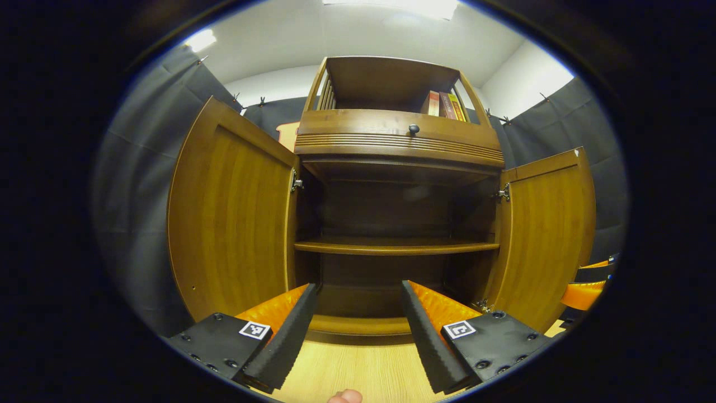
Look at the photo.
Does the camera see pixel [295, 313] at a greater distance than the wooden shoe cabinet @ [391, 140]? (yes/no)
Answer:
no
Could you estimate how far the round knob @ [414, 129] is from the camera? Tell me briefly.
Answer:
The depth of the round knob @ [414, 129] is 0.378 m.
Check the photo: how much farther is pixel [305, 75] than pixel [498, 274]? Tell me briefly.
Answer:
The additional distance from the camera to pixel [305, 75], beyond pixel [498, 274], is 1.097 m.
